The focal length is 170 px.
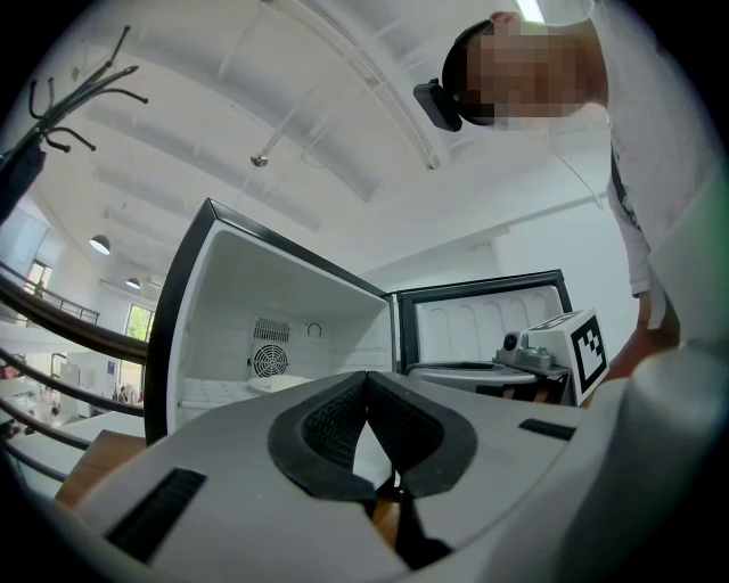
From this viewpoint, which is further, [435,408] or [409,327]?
[409,327]

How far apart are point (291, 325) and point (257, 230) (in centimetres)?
30.7

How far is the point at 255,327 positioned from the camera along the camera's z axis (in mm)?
365

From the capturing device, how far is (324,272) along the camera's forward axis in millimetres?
284

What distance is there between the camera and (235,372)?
302mm

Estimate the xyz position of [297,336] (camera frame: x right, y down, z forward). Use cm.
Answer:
(-18.6, 12.2, 45.4)

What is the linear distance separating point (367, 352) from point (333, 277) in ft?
0.83

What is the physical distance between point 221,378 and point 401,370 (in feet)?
1.33

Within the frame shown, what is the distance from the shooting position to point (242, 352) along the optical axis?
32.6 cm

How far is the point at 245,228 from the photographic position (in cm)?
18.2

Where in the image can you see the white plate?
(269, 386)

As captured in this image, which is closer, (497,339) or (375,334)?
(497,339)

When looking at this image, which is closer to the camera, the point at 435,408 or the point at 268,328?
the point at 435,408

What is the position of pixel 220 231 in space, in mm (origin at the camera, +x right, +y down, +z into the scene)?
(-171, -73, 163)

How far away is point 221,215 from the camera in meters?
0.16

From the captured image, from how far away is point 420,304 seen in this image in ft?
1.40

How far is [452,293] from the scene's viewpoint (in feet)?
1.28

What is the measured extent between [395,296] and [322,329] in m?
0.25
